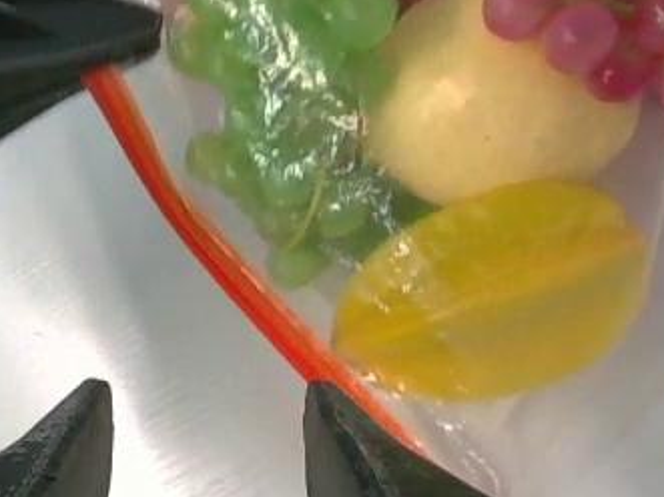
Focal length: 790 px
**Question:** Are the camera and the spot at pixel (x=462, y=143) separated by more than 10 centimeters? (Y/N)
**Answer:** Y

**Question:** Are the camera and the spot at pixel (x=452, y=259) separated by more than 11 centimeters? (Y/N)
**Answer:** Y

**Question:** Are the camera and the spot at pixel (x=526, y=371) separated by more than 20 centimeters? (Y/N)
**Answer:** Y

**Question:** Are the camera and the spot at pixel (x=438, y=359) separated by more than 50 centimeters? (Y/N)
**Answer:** N

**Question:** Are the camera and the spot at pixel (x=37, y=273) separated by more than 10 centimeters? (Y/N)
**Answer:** Y

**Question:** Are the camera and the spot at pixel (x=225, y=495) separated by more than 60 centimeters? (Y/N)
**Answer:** N

